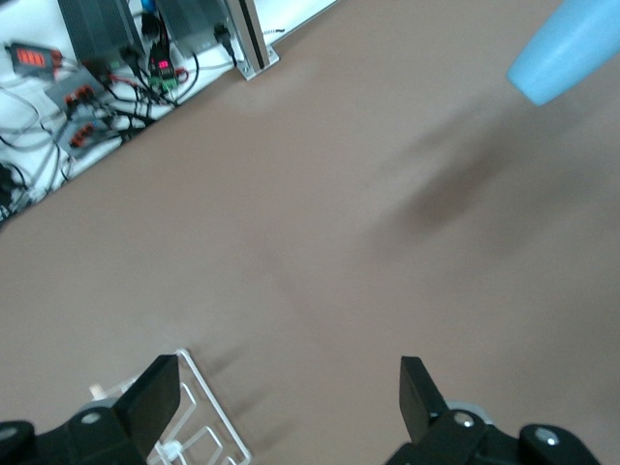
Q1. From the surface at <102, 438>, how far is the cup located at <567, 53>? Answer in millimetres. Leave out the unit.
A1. 506

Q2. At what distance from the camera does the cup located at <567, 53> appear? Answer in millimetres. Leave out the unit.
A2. 396

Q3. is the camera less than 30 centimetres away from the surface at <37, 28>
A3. Nope.

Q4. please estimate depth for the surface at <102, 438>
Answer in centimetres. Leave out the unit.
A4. 9.5

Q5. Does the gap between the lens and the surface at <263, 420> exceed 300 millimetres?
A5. Yep.

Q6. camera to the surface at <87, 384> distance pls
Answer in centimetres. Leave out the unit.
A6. 69.1

